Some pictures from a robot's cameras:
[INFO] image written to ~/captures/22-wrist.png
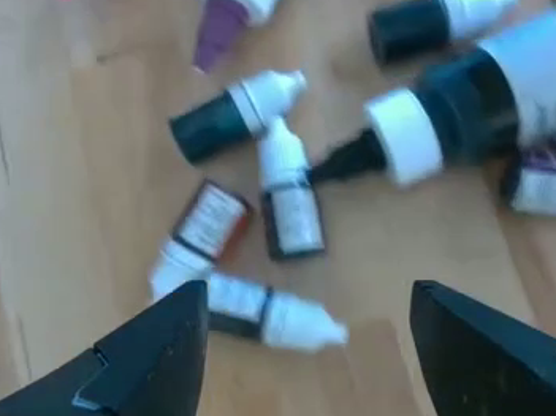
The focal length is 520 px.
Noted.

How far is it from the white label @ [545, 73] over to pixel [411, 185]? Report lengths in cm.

approximately 5.3 cm

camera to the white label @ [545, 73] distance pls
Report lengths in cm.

approximately 14.5 cm

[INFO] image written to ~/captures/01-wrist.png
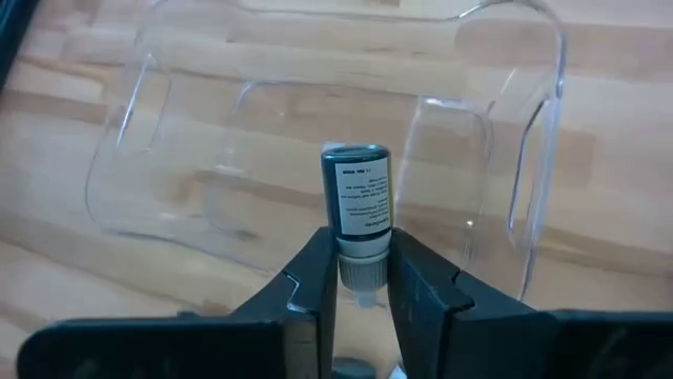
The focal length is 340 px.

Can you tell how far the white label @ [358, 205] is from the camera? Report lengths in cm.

approximately 9.1 cm

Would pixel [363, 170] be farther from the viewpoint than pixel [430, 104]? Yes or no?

no

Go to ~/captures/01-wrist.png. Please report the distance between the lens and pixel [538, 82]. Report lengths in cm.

approximately 26.2 cm

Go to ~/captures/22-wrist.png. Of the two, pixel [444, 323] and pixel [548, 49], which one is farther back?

pixel [548, 49]

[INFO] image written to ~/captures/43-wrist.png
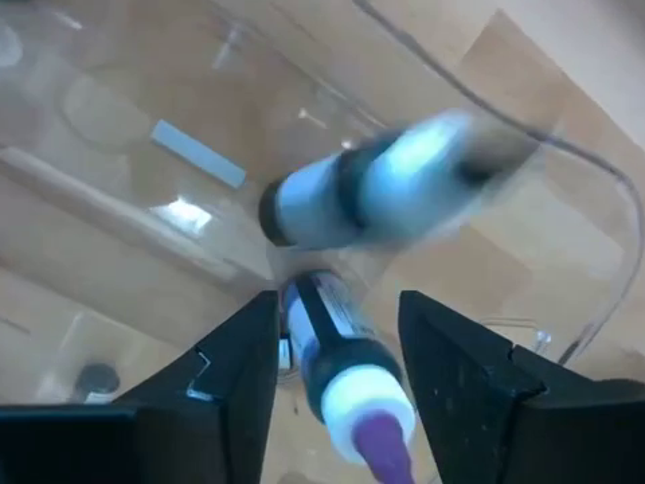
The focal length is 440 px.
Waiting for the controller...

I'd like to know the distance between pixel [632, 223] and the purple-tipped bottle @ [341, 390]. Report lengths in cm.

approximately 21.8 cm

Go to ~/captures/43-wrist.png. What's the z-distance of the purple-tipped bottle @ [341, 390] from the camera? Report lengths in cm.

approximately 13.4 cm

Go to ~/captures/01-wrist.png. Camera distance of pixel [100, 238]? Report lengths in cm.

approximately 33.4 cm

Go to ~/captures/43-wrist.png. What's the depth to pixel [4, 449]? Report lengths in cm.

approximately 3.4 cm

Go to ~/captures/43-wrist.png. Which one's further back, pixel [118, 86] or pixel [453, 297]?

pixel [453, 297]

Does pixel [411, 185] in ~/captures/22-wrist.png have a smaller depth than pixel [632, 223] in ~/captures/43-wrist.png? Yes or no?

yes

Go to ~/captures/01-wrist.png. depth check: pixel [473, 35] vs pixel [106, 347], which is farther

pixel [473, 35]

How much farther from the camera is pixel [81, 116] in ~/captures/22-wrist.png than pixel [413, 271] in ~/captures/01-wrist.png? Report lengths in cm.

12.2 cm

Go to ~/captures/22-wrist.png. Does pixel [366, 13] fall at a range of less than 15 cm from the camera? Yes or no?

no

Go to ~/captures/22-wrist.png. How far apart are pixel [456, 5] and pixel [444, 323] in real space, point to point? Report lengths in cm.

approximately 12.1 cm

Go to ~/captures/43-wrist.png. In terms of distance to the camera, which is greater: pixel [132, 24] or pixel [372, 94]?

pixel [372, 94]

